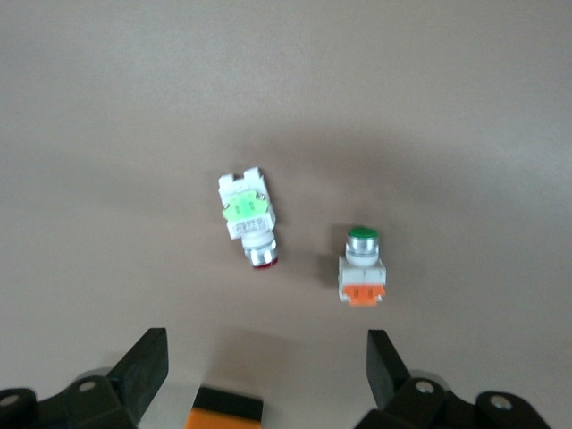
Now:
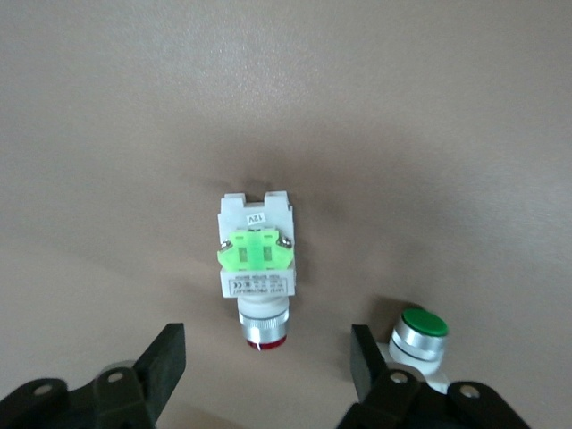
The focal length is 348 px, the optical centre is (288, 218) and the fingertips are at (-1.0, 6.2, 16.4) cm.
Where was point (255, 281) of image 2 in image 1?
[248, 224]
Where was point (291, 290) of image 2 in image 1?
[271, 225]
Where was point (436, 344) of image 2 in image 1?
[371, 243]
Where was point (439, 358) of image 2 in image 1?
[376, 253]
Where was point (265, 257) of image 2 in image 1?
[251, 208]
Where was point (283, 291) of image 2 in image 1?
[266, 227]
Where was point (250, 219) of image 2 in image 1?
[238, 188]
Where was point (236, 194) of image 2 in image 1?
[227, 175]
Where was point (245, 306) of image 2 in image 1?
[246, 241]
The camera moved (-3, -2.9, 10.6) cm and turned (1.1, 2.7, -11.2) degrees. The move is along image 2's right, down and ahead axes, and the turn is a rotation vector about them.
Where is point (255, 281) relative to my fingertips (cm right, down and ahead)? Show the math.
In image 1: (248, 224)
Lens distortion: small
With the camera's turn undone = (248, 224) rotated by (-1.1, -2.7, 11.2) degrees = (230, 221)
Shift in y = 221 − 281 = -60 px
Pixels from centre = 221 − 218 = 3 px
Depth = (focal length × move down − pixels from centre × move ahead) / shift = (348 × (-2.9) − 3 × 10.6) / (-60) = (-1009.2 − 31.8) / (-60) = -1041 / (-60) = 17.4 cm
Right of the camera = (x − centre x) × depth / focal length = (255 − 288) × 17.4 / 348 = -1.6 cm
Down from the camera = (y − centre y) × depth / focal length = (281 − 218) × 17.4 / 348 = 3.1 cm
From the fingertips = (right, down, depth) − fingertips = (-1.6, 3.1, 17.4) − (-1.0, 6.2, 16.4) = (-0.6, -3.1, 1.0) cm
If I closed now, would that point be between the fingertips? no
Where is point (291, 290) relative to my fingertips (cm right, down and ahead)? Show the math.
In image 1: (271, 225)
Lens distortion: small
With the camera's turn undone = (271, 225) rotated by (-1.1, -2.7, 11.2) degrees = (253, 227)
Shift in y = 227 − 290 = -63 px
Pixels from centre = 227 − 218 = 9 px
Depth = (focal length × move down − pixels from centre × move ahead) / shift = (348 × (-2.9) − 9 × 10.6) / (-63) = (-1009.2 − 95.4) / (-63) = -1104.6 / (-63) = 17.5 cm
Right of the camera = (x − centre x) × depth / focal length = (291 − 288) × 17.5 / 348 = 0.2 cm
Down from the camera = (y − centre y) × depth / focal length = (290 − 218) × 17.5 / 348 = 3.6 cm
From the fingertips = (right, down, depth) − fingertips = (0.2, 3.6, 17.5) − (-1.0, 6.2, 16.4) = (1.2, -2.6, 1.1) cm
If I closed now, would that point be between the fingertips? no
